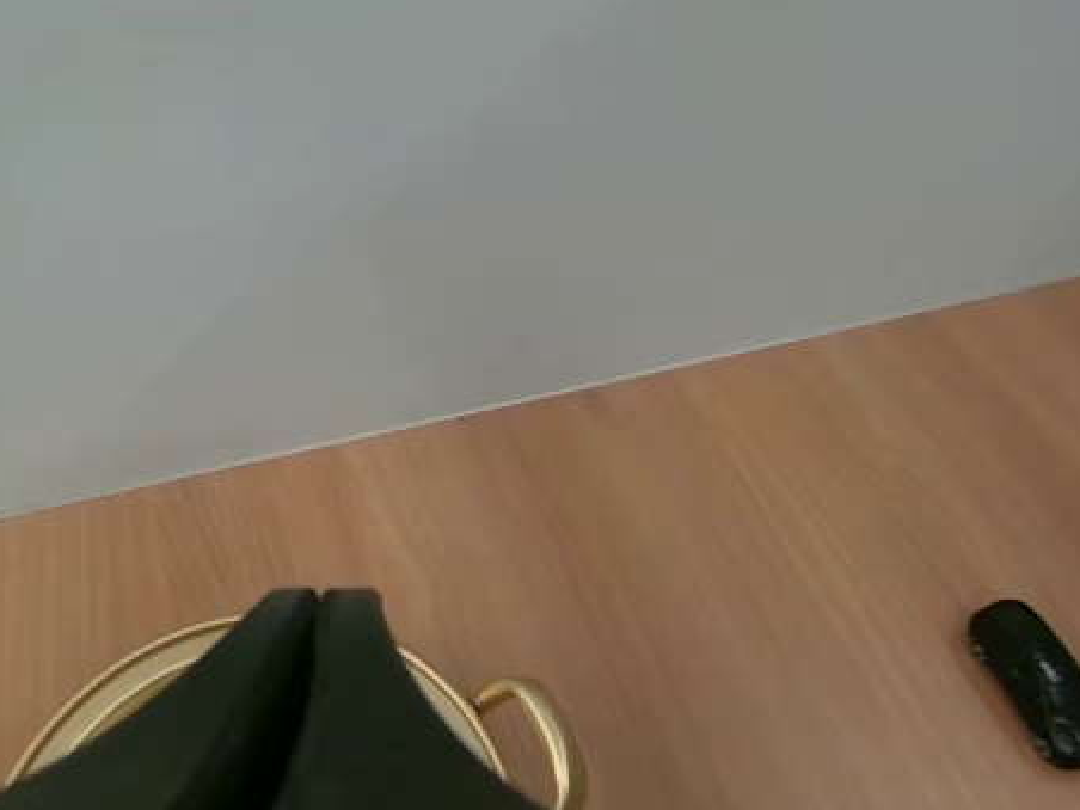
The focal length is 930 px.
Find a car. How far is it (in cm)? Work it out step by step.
Pixel: (1045, 686)
Endpoints: (1014, 706), (1075, 664)
Size in pixels = √((1075 − 1014)² + (706 − 664)²) = 74 px
True size ≈ 2.9 cm
Depth = focal length × true size / size in pixels = 930 × 2.9 / 74 = 36.4 cm
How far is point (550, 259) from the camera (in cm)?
41.2
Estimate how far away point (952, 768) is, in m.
0.359
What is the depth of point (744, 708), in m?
0.377
